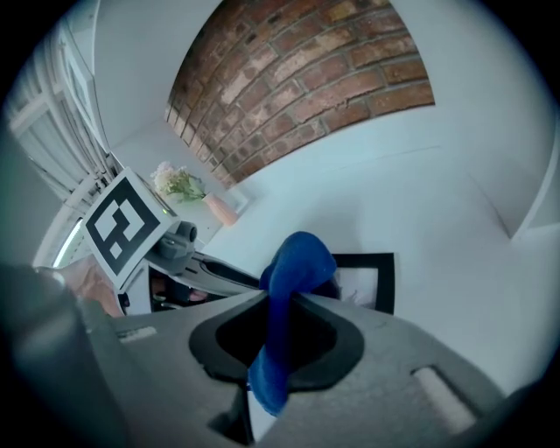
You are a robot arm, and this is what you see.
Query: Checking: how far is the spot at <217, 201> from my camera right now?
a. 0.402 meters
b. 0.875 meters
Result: a
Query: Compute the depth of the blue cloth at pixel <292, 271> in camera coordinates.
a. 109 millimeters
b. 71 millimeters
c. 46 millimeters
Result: a
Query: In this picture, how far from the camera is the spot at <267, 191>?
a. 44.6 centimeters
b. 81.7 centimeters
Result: a
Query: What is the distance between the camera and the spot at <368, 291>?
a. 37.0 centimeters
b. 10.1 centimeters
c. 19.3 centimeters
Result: b
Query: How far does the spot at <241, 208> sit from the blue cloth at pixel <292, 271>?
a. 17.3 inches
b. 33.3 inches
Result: a
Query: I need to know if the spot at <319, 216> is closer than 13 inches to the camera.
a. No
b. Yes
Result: b
